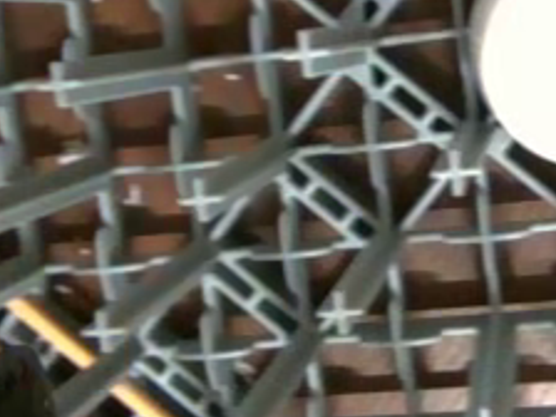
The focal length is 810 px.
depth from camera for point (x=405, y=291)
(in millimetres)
325
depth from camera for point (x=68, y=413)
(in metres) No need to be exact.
0.32
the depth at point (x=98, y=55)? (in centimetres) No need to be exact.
34
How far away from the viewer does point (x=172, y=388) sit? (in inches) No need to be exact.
14
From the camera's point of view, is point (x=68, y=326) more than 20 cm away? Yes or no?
yes
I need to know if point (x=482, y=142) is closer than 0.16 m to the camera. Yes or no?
no
